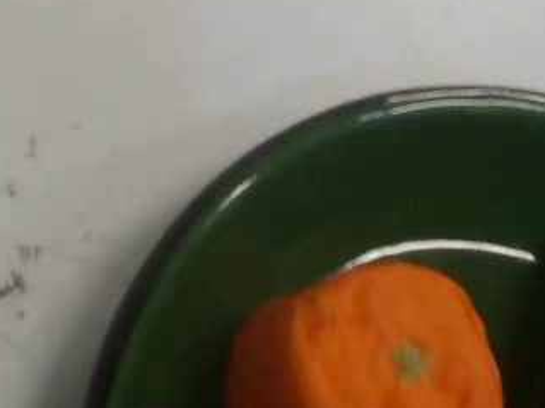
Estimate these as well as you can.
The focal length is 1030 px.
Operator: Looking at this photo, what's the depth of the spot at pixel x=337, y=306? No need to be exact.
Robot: Approx. 23cm.
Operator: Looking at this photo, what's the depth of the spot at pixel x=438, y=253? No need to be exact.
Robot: Approx. 29cm.
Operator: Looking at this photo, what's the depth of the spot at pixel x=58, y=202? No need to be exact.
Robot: Approx. 27cm.
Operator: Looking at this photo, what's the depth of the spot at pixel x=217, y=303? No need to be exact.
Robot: Approx. 26cm.
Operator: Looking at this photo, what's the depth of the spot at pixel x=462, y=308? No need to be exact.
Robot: Approx. 24cm.
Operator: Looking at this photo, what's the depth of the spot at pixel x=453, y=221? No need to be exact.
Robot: Approx. 29cm.
